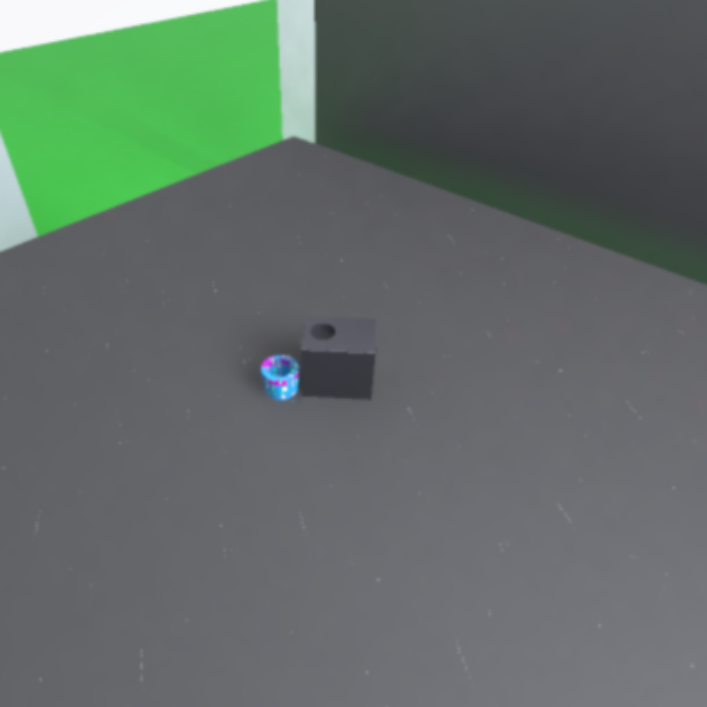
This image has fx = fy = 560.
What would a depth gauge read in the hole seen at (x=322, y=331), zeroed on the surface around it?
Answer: 0.4 in
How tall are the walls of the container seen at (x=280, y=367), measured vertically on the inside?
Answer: 1.0 in
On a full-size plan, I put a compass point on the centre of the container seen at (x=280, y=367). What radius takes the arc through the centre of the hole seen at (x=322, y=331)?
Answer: 1.7 in
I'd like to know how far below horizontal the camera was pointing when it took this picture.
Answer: 43°
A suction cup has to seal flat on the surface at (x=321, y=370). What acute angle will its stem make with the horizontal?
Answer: 0°
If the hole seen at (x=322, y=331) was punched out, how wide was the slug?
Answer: 1.0 in
